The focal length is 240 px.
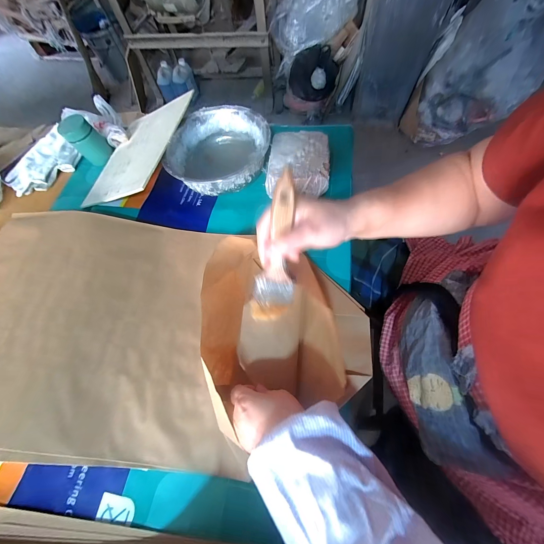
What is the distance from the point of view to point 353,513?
0.188 m

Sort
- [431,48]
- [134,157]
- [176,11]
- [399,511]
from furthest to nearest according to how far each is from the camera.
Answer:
[176,11], [431,48], [134,157], [399,511]

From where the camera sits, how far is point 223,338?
34.3cm

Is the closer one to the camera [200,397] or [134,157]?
[200,397]

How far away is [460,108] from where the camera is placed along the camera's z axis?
1107mm

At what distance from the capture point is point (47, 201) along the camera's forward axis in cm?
60.0

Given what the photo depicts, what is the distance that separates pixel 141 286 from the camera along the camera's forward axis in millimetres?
410

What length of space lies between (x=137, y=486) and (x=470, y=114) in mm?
1644

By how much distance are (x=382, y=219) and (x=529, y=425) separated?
20.8cm

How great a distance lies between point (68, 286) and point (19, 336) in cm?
8.7

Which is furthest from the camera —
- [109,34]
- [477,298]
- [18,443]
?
[109,34]

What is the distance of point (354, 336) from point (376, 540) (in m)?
0.212

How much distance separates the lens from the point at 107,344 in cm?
35.9

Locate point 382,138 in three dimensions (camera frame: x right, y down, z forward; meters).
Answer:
(0.655, -0.789, 1.419)

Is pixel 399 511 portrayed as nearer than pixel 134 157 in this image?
Yes

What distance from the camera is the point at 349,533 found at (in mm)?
179

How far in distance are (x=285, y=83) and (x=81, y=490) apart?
2081mm

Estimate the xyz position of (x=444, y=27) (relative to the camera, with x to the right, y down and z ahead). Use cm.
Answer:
(71.5, -101.3, 99.3)

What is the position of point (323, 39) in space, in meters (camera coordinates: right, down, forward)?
(0.311, -1.412, 1.459)

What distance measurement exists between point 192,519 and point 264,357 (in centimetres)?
20.8

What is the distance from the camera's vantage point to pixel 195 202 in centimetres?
52.1

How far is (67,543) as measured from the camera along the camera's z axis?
298mm
